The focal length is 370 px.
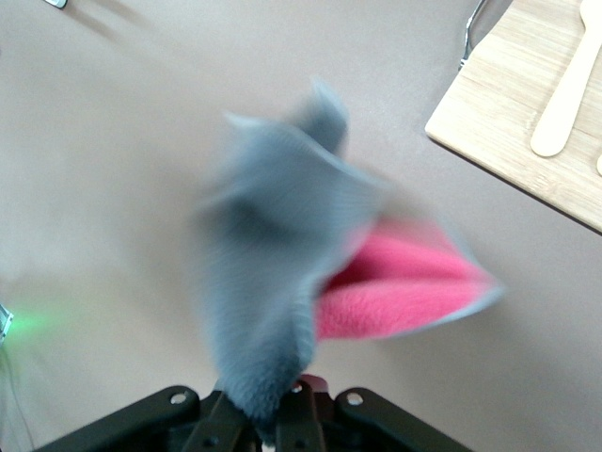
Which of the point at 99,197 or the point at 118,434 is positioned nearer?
the point at 118,434

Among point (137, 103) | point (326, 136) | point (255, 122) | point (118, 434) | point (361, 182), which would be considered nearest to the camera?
point (118, 434)

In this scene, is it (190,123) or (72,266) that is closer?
(190,123)

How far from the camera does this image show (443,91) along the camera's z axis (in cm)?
32.4

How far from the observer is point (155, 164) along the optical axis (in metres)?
0.470

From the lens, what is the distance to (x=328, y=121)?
36.7 centimetres

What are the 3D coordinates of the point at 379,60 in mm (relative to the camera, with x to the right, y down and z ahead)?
(73, -160, 347)

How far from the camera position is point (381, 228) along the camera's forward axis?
35.2cm

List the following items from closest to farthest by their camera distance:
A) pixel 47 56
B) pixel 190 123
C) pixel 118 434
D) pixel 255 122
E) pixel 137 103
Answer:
pixel 118 434 → pixel 255 122 → pixel 190 123 → pixel 137 103 → pixel 47 56

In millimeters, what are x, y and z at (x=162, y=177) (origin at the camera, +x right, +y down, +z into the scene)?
(-181, -64, 466)

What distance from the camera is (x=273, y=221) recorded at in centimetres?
19.5

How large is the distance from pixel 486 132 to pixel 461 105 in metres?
0.031

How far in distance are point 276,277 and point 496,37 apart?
0.284m

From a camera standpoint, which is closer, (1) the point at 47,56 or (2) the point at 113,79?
(2) the point at 113,79

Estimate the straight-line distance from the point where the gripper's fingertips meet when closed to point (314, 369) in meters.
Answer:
0.241

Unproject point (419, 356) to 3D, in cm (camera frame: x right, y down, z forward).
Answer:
(10.9, 12.1, 34.1)

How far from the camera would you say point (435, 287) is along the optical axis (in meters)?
0.218

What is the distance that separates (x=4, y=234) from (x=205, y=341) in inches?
17.97

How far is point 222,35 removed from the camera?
0.421m

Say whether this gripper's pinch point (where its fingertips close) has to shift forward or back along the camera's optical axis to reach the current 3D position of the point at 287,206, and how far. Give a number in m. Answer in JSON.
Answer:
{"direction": "forward", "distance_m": 0.039}

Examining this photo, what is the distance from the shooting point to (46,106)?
56.3 centimetres

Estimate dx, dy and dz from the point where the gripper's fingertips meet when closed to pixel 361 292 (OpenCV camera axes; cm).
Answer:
(4.2, -2.5, 3.2)

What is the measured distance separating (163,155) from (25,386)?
1.596 ft

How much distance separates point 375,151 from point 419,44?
10.3cm

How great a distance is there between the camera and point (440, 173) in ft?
1.076

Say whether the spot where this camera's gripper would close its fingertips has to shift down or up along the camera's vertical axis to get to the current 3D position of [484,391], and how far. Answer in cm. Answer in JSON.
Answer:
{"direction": "down", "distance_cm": 8.5}

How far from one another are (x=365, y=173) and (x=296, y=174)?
157 millimetres
